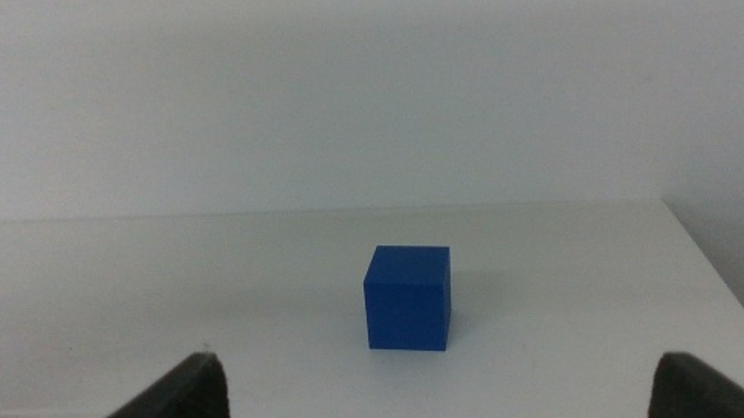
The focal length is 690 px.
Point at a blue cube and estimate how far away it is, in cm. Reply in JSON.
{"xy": [407, 279], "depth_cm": 42.5}
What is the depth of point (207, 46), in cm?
59.8
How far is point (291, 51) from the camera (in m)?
0.597
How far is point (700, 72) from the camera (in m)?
0.593
